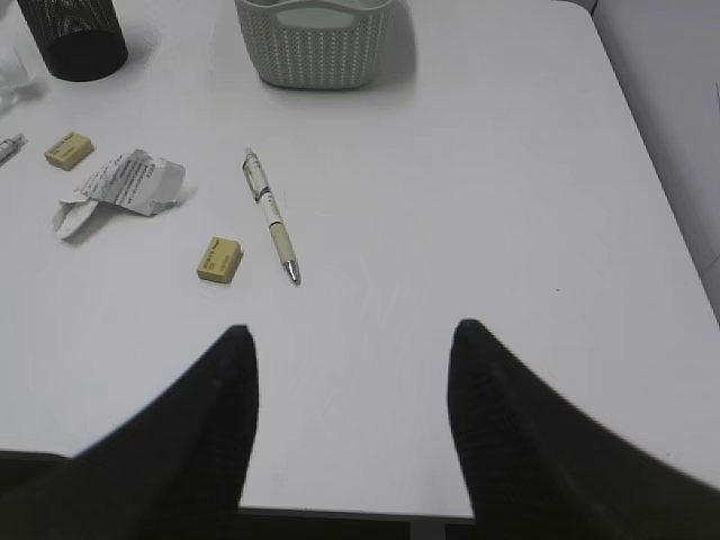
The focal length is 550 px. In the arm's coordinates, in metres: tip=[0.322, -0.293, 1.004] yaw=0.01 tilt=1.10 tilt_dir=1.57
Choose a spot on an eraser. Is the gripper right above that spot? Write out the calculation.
Eraser: at (221, 259)
Where the gripper would land: below the image
Gap right in the image ≈ -0.090 m
Gap up in the image ≈ 0.191 m
Image right, in the arm's axes = (cos(yaw), sin(yaw)) = (cos(0.01), sin(0.01)) = (1.000, 0.010)
Image up, in the arm's axes = (-sin(yaw), cos(yaw)) = (-0.010, 1.000)
Move = gap right * image right + gap up * image up = -0.090 * (1.000, 0.010) + 0.191 * (-0.010, 1.000) = (-0.092, 0.190) m
Target = tip + move = (0.322, -0.293) + (-0.092, 0.190) = (0.230, -0.103) m
Length of the move = sqrt((-0.092)^2 + 0.190^2) = 0.211 m
Lined up (within 0.02 m)? 0.211 >= 0.02, so no
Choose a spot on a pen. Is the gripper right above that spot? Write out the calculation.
Pen: at (253, 171)
Where the gripper would land: below the image
Gap right in the image ≈ -0.076 m
Gap up in the image ≈ 0.285 m
Image right, in the arm's axes = (cos(yaw), sin(yaw)) = (cos(0.01), sin(0.01)) = (1.000, 0.010)
Image up, in the arm's axes = (-sin(yaw), cos(yaw)) = (-0.010, 1.000)
Move = gap right * image right + gap up * image up = -0.076 * (1.000, 0.010) + 0.285 * (-0.010, 1.000) = (-0.079, 0.284) m
Target = tip + move = (0.322, -0.293) + (-0.079, 0.284) = (0.243, -0.009) m
Length of the move = sqrt((-0.079)^2 + 0.284^2) = 0.295 m
Lined up (within 0.02 m)? 0.295 >= 0.02, so no
